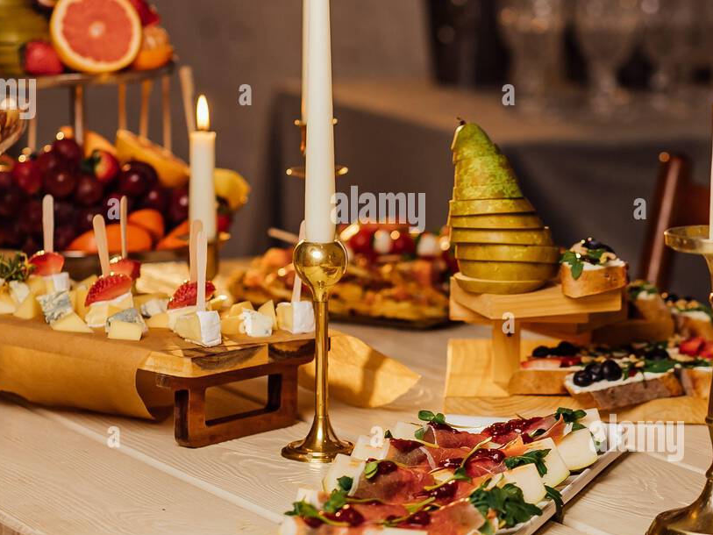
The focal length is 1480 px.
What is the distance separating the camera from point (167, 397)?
150 cm

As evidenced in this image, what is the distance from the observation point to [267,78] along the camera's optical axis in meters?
5.53

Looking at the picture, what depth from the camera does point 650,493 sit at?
1309 mm

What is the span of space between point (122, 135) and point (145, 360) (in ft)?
2.29

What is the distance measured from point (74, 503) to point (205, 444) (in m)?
0.20

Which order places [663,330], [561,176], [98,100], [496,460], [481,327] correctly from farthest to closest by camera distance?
1. [98,100]
2. [561,176]
3. [481,327]
4. [663,330]
5. [496,460]

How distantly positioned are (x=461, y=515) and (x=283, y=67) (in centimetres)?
449

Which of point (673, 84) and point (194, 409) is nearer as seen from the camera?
point (194, 409)

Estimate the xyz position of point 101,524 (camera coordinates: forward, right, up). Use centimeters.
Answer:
(123, -21, -21)

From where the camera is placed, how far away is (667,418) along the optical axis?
1.49 meters

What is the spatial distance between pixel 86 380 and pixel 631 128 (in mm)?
2185

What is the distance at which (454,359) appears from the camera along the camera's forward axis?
63.5 inches

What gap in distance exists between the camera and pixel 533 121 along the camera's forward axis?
3496mm

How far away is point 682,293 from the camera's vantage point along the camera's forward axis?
3.23m

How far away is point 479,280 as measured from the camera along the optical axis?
58.7 inches

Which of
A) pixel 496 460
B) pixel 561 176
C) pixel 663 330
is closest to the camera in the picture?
pixel 496 460

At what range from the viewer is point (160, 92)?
5.28m

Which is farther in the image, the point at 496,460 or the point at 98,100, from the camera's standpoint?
the point at 98,100

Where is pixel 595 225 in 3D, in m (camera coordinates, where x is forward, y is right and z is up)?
(3.35, 0.54, 0.09)

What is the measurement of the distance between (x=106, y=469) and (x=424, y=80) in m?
3.11

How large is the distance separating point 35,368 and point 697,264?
208cm

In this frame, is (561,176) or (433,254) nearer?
(433,254)

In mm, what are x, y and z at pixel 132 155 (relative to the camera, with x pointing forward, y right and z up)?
(2030, -307, 153)
